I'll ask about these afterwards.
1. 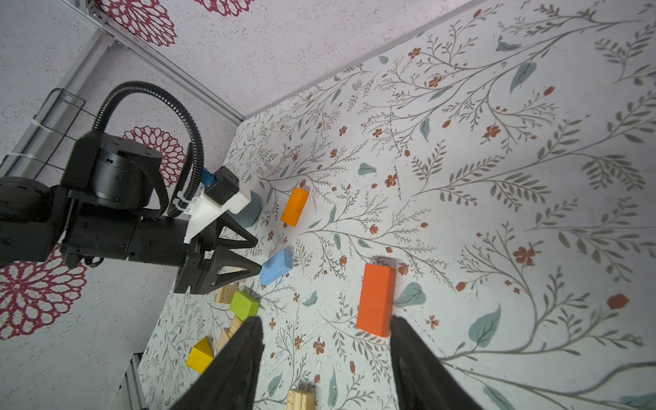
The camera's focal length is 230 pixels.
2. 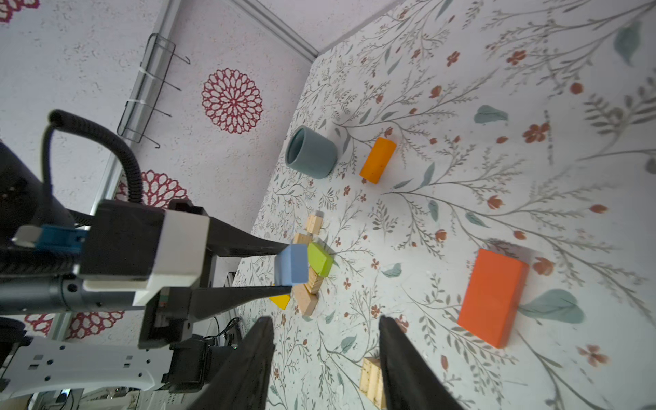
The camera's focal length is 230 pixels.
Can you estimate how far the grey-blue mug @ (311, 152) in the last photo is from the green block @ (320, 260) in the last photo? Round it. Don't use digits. seventeen centimetres
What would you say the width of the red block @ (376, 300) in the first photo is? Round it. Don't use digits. three centimetres
